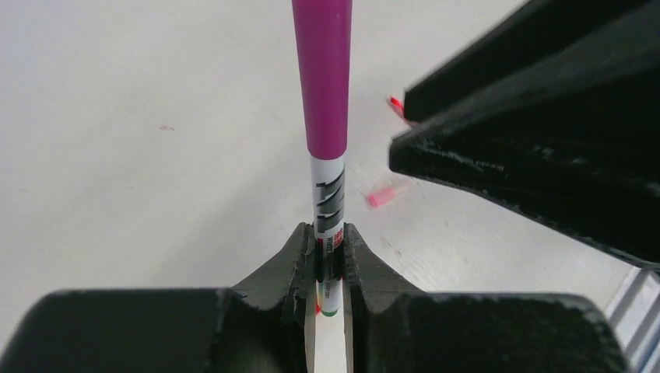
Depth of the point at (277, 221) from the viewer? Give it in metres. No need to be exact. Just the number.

0.29

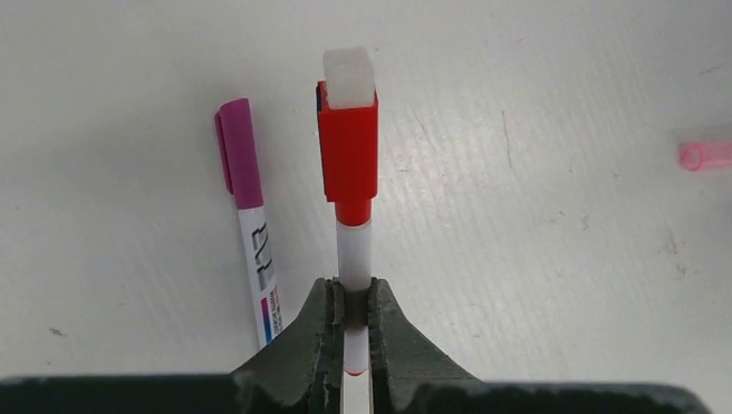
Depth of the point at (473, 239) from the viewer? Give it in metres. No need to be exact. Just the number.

0.21

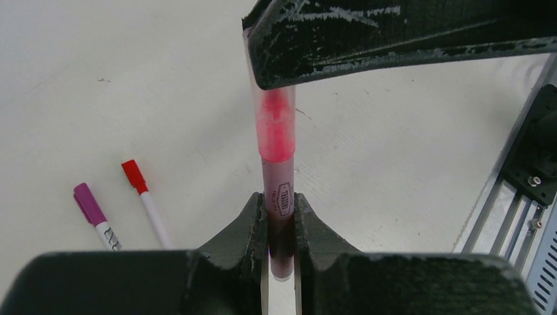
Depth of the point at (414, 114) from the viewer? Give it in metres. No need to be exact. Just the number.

0.38

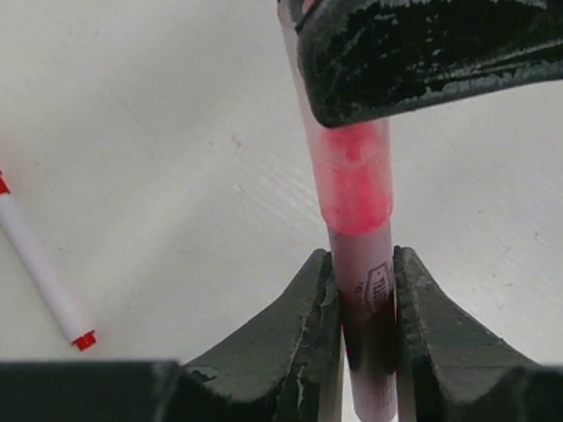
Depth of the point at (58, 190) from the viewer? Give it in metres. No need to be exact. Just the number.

0.28

